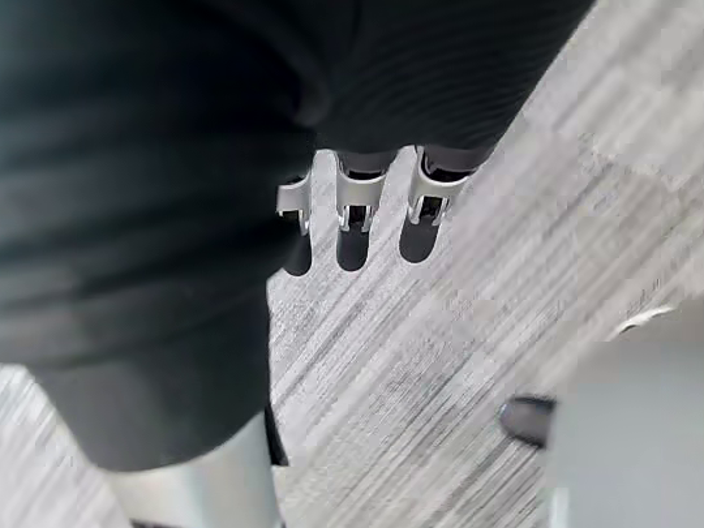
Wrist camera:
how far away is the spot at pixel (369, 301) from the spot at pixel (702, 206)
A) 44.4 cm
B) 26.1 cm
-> A) 44.4 cm
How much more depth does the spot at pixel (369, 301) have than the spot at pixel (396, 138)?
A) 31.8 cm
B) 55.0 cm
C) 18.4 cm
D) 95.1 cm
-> B) 55.0 cm
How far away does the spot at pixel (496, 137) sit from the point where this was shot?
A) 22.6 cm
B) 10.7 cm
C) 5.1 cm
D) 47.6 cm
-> B) 10.7 cm
